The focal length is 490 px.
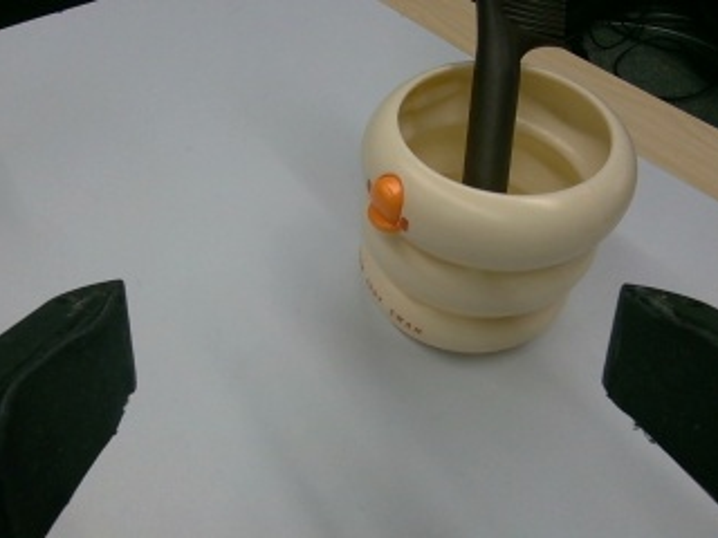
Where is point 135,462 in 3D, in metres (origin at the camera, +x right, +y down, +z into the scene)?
(-0.097, 0.084, 0.204)

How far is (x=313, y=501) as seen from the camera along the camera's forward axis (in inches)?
7.79

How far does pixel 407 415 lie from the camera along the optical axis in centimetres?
21.9

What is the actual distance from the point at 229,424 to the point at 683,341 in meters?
0.18

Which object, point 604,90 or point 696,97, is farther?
point 696,97

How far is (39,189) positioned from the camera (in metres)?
0.30

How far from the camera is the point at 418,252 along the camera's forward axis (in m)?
0.19

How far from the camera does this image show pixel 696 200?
29.7 cm

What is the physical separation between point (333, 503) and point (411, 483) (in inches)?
1.31

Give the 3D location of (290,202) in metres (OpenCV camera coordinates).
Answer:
(-0.042, -0.040, 0.296)

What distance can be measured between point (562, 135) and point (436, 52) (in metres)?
0.21

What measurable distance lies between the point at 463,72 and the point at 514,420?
15.3 centimetres

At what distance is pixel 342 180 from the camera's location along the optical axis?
30.7cm

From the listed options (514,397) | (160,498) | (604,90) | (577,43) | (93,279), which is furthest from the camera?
(577,43)

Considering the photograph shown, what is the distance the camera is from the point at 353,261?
27.0 cm

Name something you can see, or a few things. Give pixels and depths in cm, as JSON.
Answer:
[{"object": "cup", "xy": [496, 225], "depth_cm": 16.5}]

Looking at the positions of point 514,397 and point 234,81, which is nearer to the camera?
point 514,397

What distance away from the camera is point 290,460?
0.21 metres
